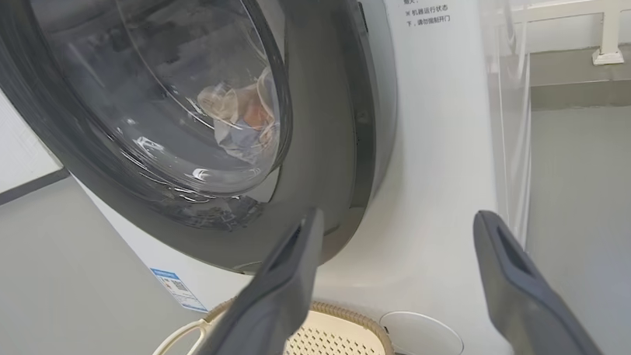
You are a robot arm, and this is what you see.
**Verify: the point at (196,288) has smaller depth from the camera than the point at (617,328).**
no

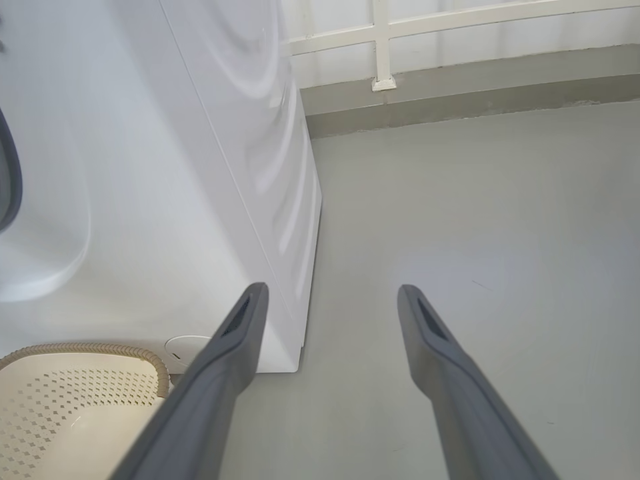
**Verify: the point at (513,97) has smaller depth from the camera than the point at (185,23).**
no

